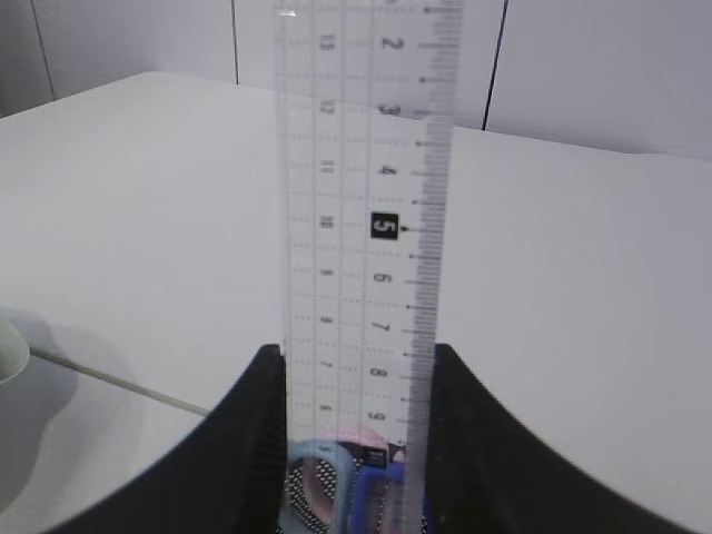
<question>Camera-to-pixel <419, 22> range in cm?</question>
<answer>9.1 cm</answer>
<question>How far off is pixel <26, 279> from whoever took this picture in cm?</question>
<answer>41.1 cm</answer>
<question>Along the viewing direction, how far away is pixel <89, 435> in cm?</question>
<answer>29.4 cm</answer>
